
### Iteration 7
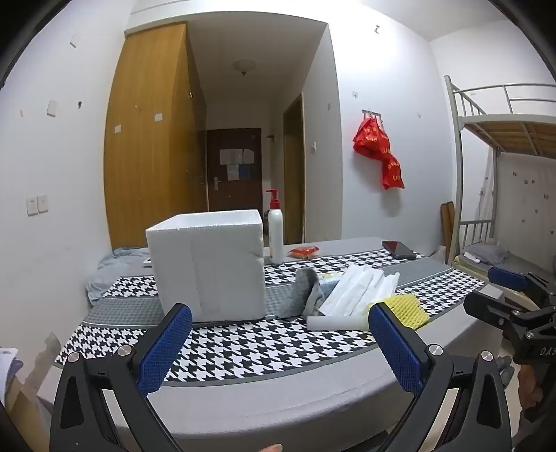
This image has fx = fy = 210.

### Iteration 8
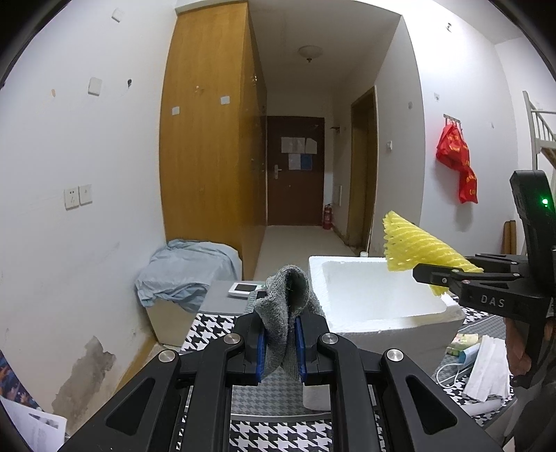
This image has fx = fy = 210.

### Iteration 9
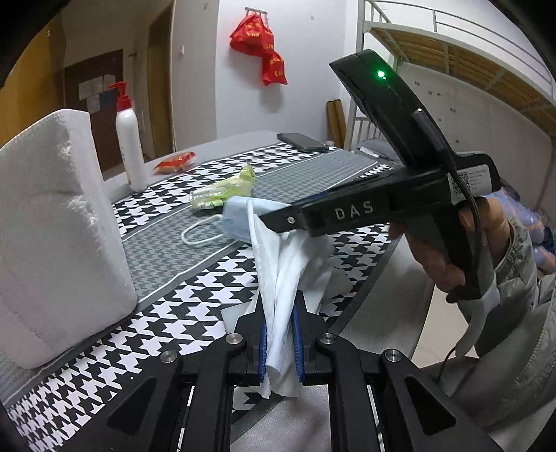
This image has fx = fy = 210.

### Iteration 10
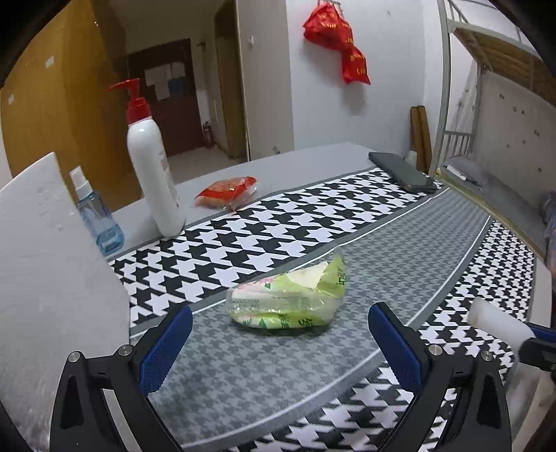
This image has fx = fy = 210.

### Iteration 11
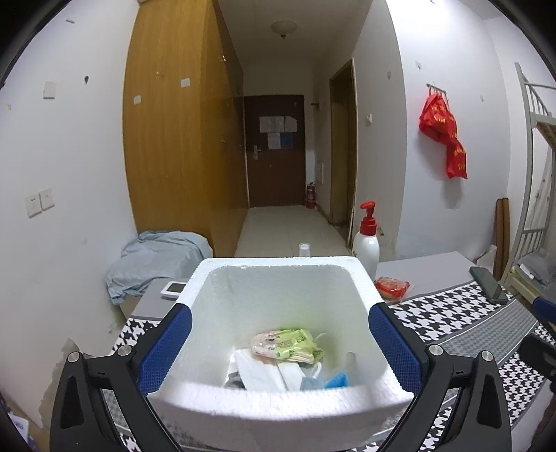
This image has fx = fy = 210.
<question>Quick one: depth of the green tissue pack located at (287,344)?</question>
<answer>0.24 m.</answer>
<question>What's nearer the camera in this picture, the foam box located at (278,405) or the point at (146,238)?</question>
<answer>The foam box located at (278,405).</answer>
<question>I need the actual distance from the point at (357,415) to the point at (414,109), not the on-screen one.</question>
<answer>1.54 m.</answer>
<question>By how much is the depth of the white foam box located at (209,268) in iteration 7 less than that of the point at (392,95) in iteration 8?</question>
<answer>1.09 m.</answer>
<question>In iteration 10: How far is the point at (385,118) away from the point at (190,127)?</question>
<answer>2.98 m.</answer>
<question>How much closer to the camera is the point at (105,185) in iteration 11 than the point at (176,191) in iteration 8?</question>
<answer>0.42 m.</answer>
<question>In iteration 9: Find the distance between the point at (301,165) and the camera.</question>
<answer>0.40 m.</answer>
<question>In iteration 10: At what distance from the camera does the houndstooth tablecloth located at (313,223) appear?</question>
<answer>0.25 m.</answer>
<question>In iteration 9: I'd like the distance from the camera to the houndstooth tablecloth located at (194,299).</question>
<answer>0.16 m.</answer>
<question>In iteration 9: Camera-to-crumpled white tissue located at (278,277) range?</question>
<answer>0.11 m.</answer>
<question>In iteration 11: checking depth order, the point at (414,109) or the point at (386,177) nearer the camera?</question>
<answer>The point at (414,109).</answer>
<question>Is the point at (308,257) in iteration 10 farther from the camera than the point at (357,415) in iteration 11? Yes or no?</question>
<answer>Yes.</answer>
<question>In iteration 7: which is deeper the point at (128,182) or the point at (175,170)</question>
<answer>The point at (175,170).</answer>
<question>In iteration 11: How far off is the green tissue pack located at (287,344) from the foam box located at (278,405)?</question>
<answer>0.16 m.</answer>
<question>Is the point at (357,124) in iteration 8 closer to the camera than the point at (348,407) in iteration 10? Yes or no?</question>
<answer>No.</answer>
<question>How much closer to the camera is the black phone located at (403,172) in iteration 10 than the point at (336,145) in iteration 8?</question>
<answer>3.00 m.</answer>
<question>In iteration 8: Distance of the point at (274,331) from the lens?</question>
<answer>0.09 m.</answer>
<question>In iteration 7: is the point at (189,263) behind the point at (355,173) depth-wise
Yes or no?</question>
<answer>No.</answer>
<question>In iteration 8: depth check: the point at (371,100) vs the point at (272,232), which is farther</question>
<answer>The point at (272,232).</answer>
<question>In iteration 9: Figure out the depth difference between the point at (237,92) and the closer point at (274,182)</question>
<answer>0.86 m.</answer>
